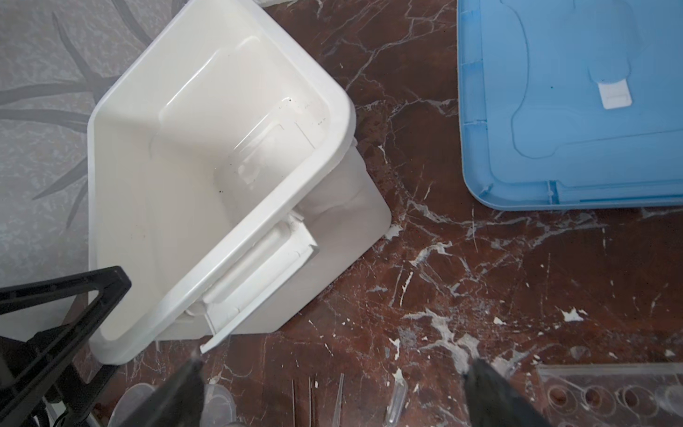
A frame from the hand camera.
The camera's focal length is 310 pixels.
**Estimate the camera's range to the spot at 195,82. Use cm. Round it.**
39cm

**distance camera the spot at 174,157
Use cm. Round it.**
41cm

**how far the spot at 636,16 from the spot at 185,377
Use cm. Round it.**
43cm

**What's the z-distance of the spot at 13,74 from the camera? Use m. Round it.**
0.49m

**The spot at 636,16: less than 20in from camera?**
yes

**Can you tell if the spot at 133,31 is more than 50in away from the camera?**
no

